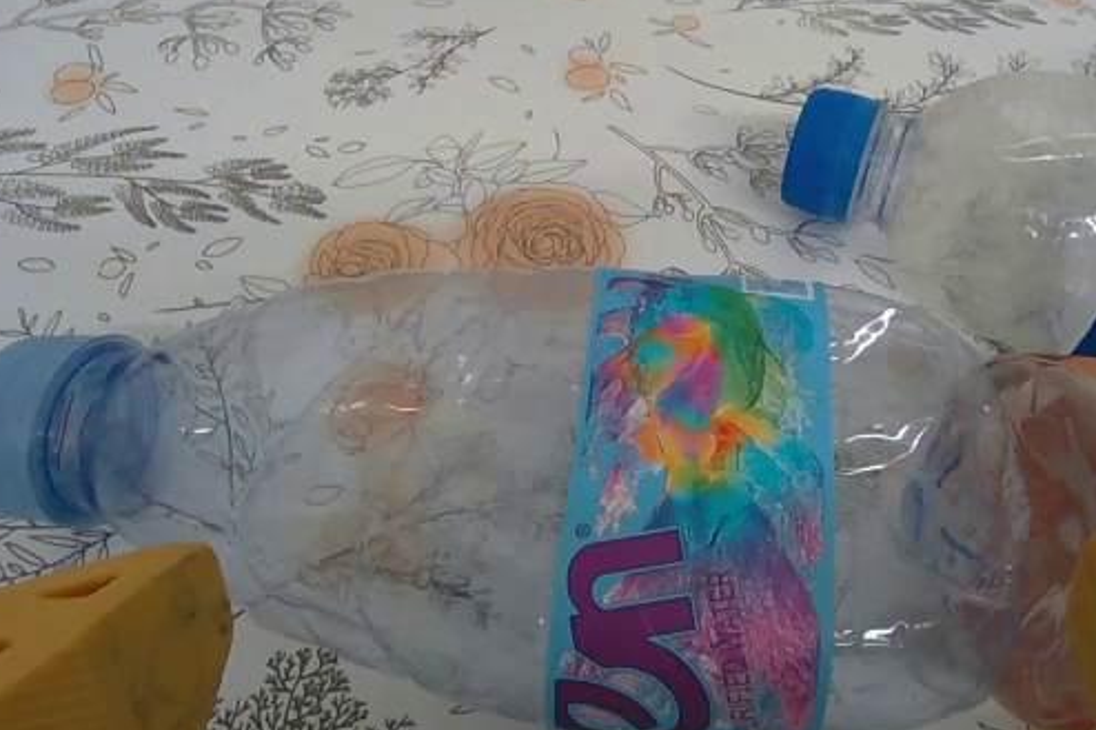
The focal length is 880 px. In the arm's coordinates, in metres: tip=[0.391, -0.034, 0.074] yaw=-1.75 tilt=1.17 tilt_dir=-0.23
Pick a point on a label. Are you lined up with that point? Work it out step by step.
Label: at (695, 580)
Spot straight below the gripper: (627, 663)
Offset right in the image ≈ 0.008 m
Offset up in the image ≈ 0.010 m
Image right, in the arm's axes = (cos(yaw), sin(yaw)) = (cos(-1.75), sin(-1.75)) = (-0.178, -0.984)
Image up, in the arm's axes = (-sin(yaw), cos(yaw)) = (0.984, -0.178)
Move = offset right × image right + offset up × image up = 0.008 × (-0.178, -0.984) + 0.010 × (0.984, -0.178) = (0.008, -0.010) m
Target = tip + move = (0.391, -0.034) + (0.008, -0.010) = (0.399, -0.044) m
Distance to move = √(0.008² + (-0.010)²) = 0.013 m
Lined up (within 0.02 m)? 0.013 < 0.02, so yes
